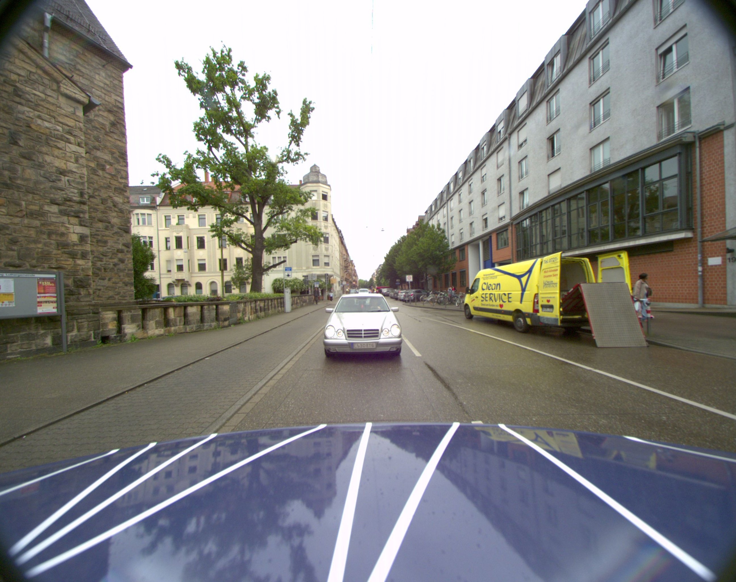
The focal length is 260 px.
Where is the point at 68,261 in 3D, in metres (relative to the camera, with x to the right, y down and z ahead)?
(-7.79, -0.84, 6.69)

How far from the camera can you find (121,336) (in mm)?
7576

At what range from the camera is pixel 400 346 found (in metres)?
5.50

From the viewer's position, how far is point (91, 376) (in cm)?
506

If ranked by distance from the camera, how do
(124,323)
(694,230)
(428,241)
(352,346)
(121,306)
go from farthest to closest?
(428,241), (694,230), (121,306), (124,323), (352,346)

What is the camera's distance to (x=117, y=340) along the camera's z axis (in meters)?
7.49

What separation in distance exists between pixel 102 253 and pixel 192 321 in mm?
4357

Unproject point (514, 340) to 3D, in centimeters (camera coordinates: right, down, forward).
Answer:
(515, 163, 915)

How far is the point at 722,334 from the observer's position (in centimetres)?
713

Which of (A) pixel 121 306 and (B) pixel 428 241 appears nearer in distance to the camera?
(A) pixel 121 306

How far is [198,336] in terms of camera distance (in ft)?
31.3

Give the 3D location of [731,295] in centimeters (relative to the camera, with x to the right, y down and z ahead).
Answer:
(1403, 7, 1003)

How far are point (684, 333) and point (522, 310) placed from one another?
432 centimetres

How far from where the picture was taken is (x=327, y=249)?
137 feet

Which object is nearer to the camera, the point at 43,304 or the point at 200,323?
the point at 43,304

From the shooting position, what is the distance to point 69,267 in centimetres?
671

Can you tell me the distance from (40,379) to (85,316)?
8.43 feet

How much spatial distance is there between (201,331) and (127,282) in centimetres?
388

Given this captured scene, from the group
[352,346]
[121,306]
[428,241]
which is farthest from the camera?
[428,241]

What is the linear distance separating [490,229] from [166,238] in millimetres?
47747

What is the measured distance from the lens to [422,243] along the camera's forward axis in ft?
122

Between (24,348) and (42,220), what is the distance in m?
3.07

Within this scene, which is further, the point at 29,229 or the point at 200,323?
the point at 200,323
